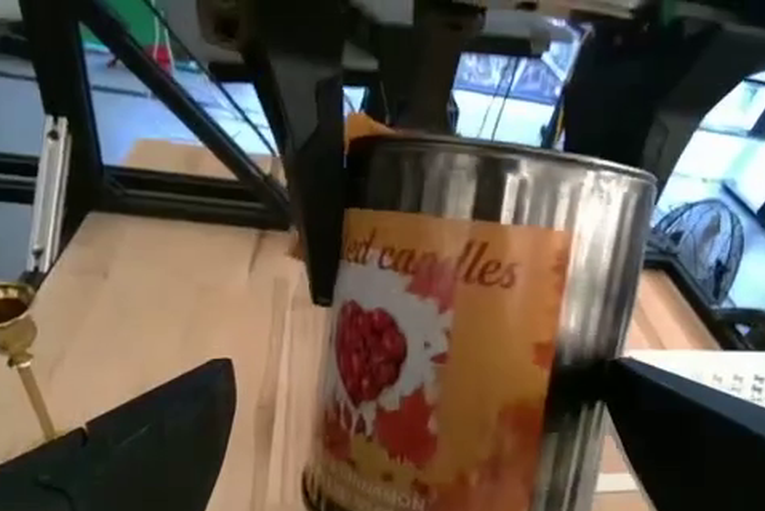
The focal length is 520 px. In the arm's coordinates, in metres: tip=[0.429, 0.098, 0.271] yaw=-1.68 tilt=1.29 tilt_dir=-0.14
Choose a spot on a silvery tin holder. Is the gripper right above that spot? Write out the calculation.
Silvery tin holder: at (469, 335)
Spot straight below the gripper: (433, 376)
Offset right in the image: about 0.004 m
Offset up in the image: about -0.002 m
Image right, in the arm's axes = (cos(yaw), sin(yaw)) = (cos(-1.68), sin(-1.68)) = (-0.109, -0.994)
Image up, in the arm's axes = (-sin(yaw), cos(yaw)) = (0.994, -0.109)
Move = offset right * image right + offset up * image up = 0.004 * (-0.109, -0.994) + (-0.002) * (0.994, -0.109) = (-0.002, -0.004) m
Goal = tip + move = (0.429, 0.098) + (-0.002, -0.004) = (0.427, 0.094) m
Length of the move = sqrt((-0.002)^2 + (-0.004)^2) = 0.004 m
Lined up (within 0.02 m)? 0.004 < 0.02, so yes
